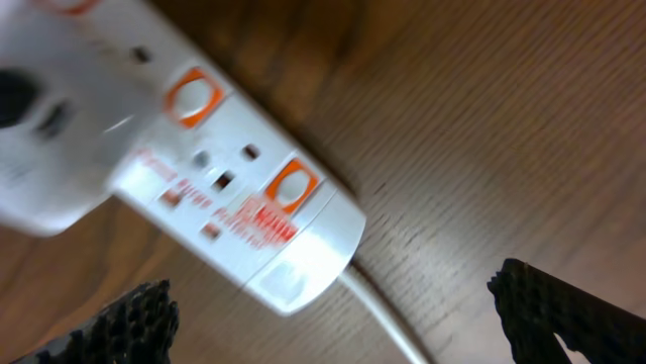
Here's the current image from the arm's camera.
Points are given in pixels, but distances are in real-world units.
distance the point at (354, 224) and the point at (331, 192) approx 0.019 m
Can you measure the point at (309, 247) to the point at (318, 224)? I get 0.011 m.
Find the distance between the point at (309, 247) and the camera. 0.149 m.
Say whether the point at (116, 243) sits closer to the lens than the point at (160, 171) does. Write 1 for yes and 0 for no. 0
Which lies at the greater depth: the point at (331, 192) or the point at (588, 329)? Farther: the point at (331, 192)
please estimate depth for the point at (354, 224) Estimated at 0.155 m.
Estimate the real-world distance between the point at (116, 243) and the point at (588, 329). I get 0.195 m.
